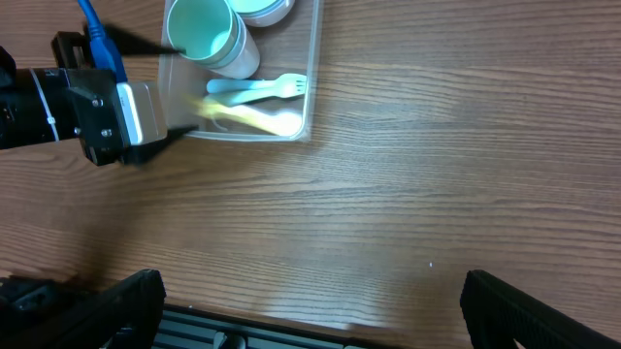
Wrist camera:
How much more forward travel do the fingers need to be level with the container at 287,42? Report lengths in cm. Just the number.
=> 41
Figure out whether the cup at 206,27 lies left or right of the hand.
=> left
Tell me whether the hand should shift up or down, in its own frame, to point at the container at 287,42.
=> up
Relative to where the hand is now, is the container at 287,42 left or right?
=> left
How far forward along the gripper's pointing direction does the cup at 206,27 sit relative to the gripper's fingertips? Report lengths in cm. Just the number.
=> 34
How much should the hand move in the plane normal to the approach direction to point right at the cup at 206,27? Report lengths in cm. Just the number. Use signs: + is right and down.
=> -12, -7
